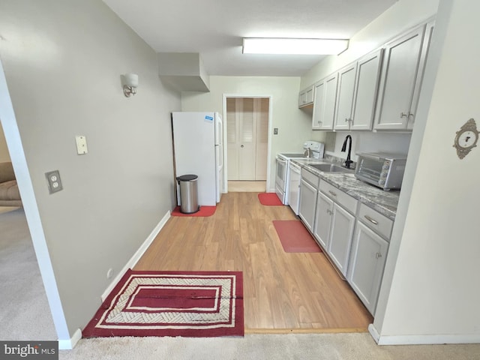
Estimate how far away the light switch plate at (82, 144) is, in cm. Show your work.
Opposite edges: (80, 135), (83, 154)
Physical span ~ 13.3 cm
Span in pixels = sqrt((83 - 80)**2 + (154 - 135)**2) = 19 px
Focal length ~ 200 px
Depth = focal length * physical span / span in pixels = 200 * 13.3 / 19 = 140.0 cm
